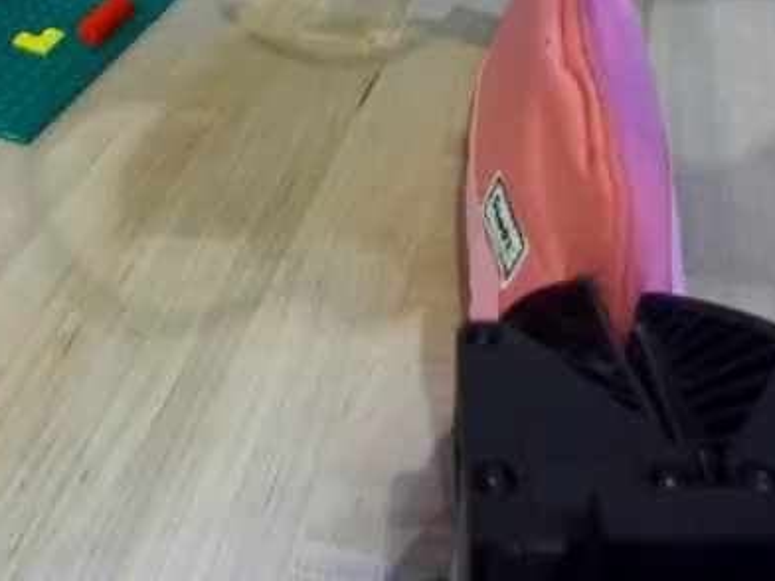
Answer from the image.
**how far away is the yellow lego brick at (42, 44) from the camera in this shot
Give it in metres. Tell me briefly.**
Approximately 0.336 m.

